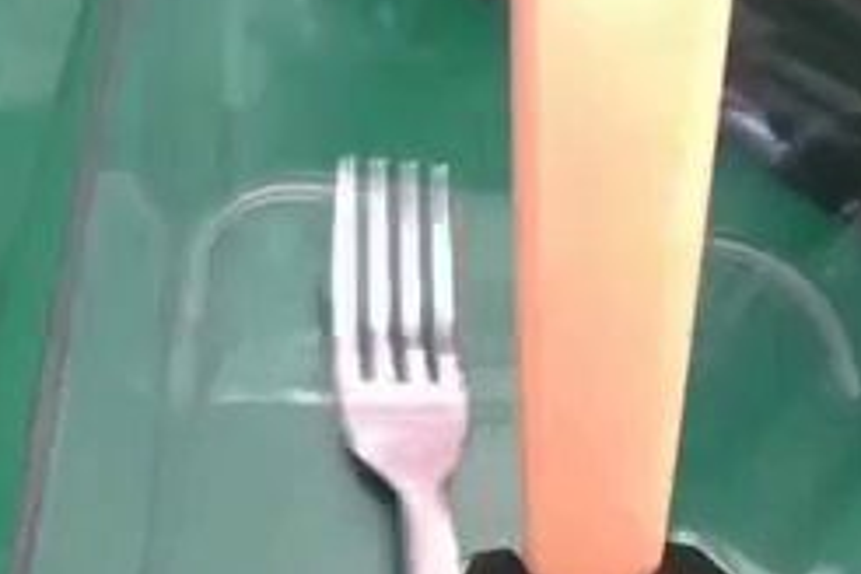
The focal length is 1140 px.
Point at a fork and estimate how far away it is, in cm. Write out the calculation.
Location: (400, 372)
Edge pixels: (336, 402), (468, 392)
Span in pixels = sqrt((468 - 336)**2 + (402 - 392)**2) = 132 px
Real span ~ 2.6 cm
Distance from the camera = focal length * real span / span in pixels = 1140 * 2.6 / 132 = 22.5 cm
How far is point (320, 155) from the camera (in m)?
0.252
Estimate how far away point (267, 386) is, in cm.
21.8
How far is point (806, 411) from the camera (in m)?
0.245
